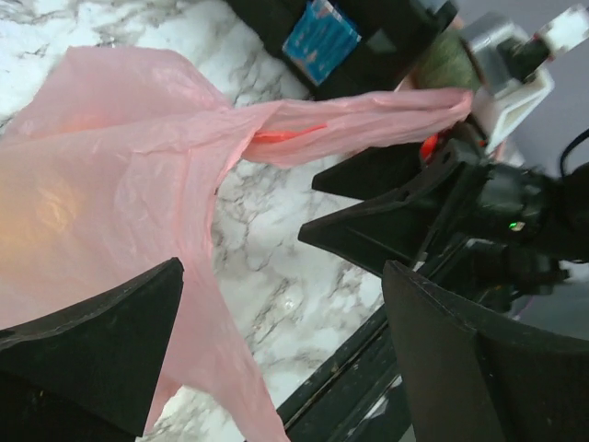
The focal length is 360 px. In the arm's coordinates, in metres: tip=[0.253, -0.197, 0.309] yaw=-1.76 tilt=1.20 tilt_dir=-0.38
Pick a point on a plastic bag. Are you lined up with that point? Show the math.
Plastic bag: at (117, 157)
Spot straight below the gripper: (182, 307)
Error right in the picture ≈ -0.075 m
Error up in the picture ≈ 0.093 m
Picture right, in the arm's axes = (cos(yaw), sin(yaw)) = (cos(-1.76), sin(-1.76)) = (-0.188, -0.982)
Picture up, in the arm's axes = (-sin(yaw), cos(yaw)) = (0.982, -0.188)
Move = error right · picture right + error up · picture up = -0.075 · (-0.188, -0.982) + 0.093 · (0.982, -0.188) = (0.105, 0.056) m
Goal = tip + move = (0.253, -0.197) + (0.105, 0.056) = (0.358, -0.141) m
Length of the move = √(0.105² + 0.056²) = 0.119 m
Lined up (within 0.02 m)? 0.119 ≥ 0.02, so no
